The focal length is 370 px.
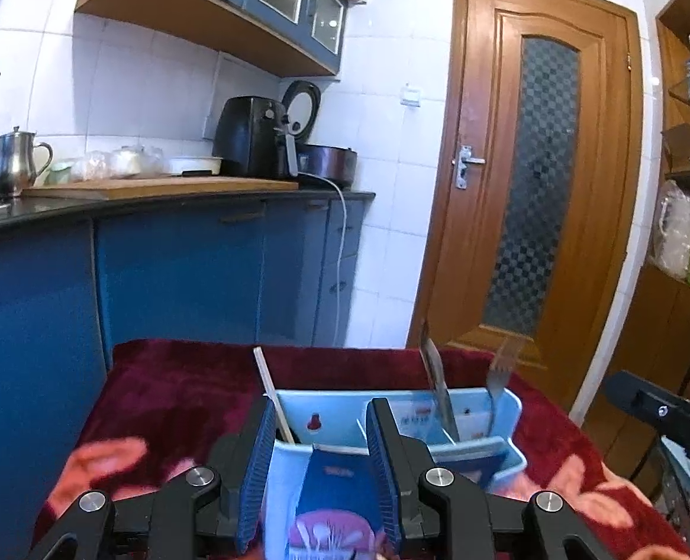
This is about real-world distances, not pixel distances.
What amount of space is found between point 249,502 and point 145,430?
289 mm

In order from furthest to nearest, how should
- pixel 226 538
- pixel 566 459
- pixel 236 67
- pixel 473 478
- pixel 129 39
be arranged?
pixel 236 67
pixel 129 39
pixel 566 459
pixel 473 478
pixel 226 538

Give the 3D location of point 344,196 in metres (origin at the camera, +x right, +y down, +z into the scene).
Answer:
(-0.001, -0.303, 1.293)

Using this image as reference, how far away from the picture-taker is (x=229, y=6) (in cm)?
77.8

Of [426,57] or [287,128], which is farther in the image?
[426,57]

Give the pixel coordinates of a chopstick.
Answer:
(271,389)

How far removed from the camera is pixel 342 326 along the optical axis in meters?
1.66

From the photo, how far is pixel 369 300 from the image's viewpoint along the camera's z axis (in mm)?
1671

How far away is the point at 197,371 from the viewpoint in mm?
406

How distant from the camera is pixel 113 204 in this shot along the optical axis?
446 millimetres

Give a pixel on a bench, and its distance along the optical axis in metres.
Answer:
(165, 380), 0.374 metres

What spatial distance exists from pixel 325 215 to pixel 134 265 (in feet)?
2.50

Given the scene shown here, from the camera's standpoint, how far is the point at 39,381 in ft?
1.23

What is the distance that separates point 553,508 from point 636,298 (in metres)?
1.50

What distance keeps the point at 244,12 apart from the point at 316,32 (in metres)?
0.46

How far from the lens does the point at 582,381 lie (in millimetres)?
1356

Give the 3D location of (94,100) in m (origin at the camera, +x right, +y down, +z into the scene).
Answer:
(-0.695, -0.535, 0.766)

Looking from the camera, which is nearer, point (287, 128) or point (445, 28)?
point (287, 128)

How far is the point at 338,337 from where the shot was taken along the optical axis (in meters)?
1.64
